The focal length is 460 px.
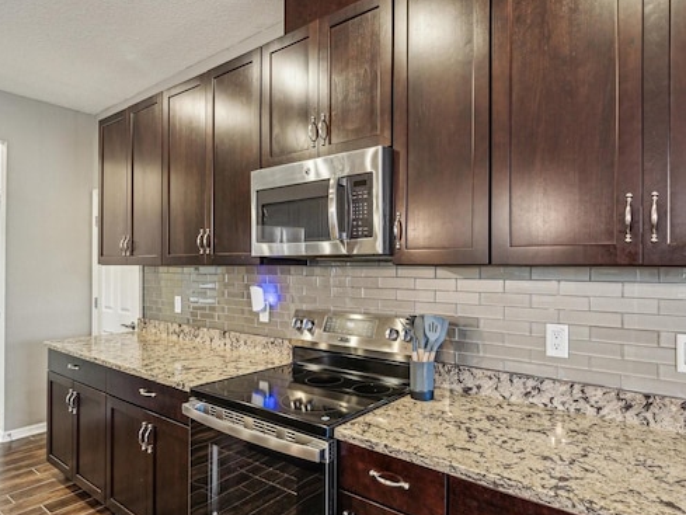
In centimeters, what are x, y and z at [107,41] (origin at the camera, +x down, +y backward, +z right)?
(-135, -299, -147)

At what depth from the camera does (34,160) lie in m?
4.19

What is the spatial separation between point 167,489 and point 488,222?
1.94 metres

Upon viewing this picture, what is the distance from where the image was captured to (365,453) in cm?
142

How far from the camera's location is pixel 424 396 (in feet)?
5.74

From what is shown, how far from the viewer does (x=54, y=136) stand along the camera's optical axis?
432 cm

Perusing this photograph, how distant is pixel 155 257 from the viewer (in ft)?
9.72

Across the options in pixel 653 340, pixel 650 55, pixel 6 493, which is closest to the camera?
pixel 650 55

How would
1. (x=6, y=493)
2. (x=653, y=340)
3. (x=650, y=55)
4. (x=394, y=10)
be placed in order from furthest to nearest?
1. (x=6, y=493)
2. (x=394, y=10)
3. (x=653, y=340)
4. (x=650, y=55)

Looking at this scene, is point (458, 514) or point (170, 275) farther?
point (170, 275)

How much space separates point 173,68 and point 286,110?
1.78m

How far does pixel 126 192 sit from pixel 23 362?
2.01 m

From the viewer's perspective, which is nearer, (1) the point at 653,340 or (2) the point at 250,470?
(1) the point at 653,340

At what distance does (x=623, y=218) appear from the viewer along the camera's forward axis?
47.1 inches

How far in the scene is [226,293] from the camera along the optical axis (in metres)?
3.04

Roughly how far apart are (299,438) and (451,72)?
1.35 m

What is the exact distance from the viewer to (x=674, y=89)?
112 cm

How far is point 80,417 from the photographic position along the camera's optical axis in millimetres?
2932

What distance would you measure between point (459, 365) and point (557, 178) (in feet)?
2.93

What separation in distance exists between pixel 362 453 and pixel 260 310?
1.49m

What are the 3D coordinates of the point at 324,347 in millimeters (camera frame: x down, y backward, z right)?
(437, -2233, -83)

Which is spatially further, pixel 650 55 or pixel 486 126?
pixel 486 126

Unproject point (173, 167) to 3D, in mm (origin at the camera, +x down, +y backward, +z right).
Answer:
(-533, -2809, -1000)
